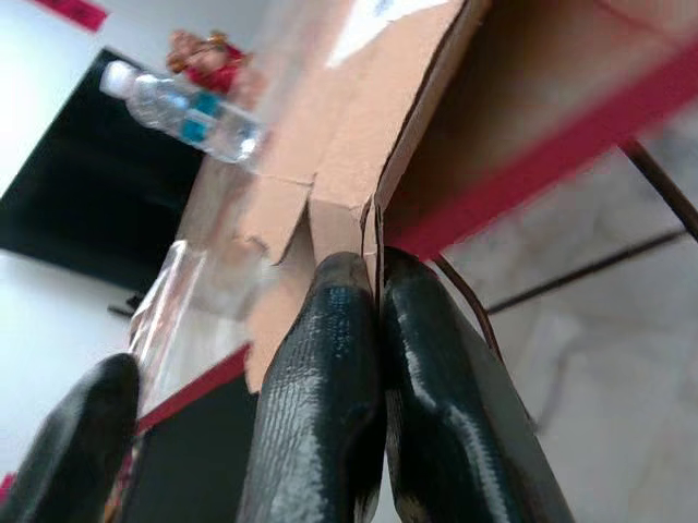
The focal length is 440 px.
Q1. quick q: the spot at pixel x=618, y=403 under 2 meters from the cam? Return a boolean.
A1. true

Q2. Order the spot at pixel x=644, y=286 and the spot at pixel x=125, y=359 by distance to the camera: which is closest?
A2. spot at pixel x=125, y=359

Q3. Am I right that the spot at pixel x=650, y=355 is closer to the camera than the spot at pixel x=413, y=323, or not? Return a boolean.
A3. false

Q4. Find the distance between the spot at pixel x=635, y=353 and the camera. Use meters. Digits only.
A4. 0.825

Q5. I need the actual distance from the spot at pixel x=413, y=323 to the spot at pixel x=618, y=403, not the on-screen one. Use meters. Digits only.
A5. 0.944

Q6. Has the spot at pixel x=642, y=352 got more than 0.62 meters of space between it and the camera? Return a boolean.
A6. true

